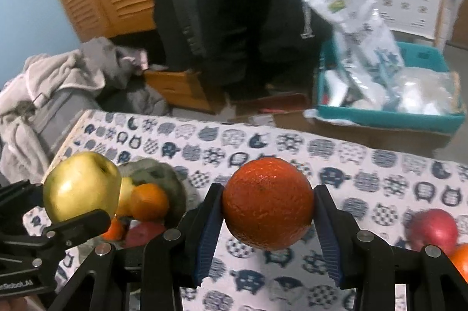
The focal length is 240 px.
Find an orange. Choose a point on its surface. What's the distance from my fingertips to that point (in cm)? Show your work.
Where the fingertips would meet: at (269, 197), depth ≈ 12.9 cm
Orange: at (268, 202), depth ≈ 9.7 cm
Ahead = object depth − fingertip depth = 9.7 − 12.9 = -3.2 cm
Right of the fingertips ≈ -0.1 cm
Down from the fingertips ≈ -0.7 cm
Straight-line distance = √(ahead² + right² + down²) = √((-3.2)² + (-0.1)² + (-0.7)²) = 3.3 cm
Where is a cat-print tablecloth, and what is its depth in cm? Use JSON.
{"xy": [374, 167], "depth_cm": 33.6}
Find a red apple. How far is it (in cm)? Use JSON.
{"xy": [433, 229], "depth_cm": 22.3}
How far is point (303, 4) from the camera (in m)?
0.424
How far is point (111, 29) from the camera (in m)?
0.780
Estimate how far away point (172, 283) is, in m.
0.053
